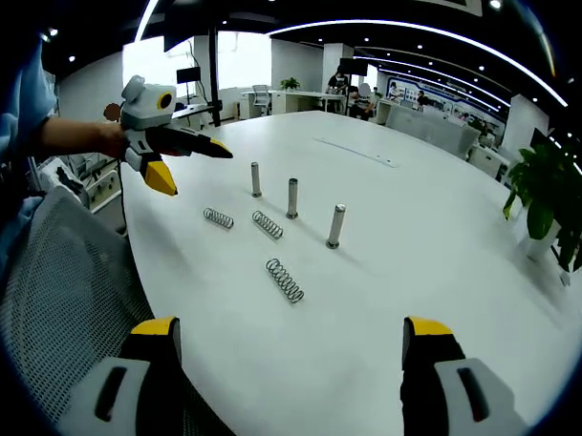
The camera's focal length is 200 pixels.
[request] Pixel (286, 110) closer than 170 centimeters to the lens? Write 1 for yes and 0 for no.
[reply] 0
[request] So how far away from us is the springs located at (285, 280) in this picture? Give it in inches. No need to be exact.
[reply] 8
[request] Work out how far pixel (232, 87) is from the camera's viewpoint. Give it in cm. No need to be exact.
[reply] 389
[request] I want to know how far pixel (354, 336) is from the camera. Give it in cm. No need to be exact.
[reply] 15
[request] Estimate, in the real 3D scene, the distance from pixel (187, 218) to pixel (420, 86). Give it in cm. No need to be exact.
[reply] 734
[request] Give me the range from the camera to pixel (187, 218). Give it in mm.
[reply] 285
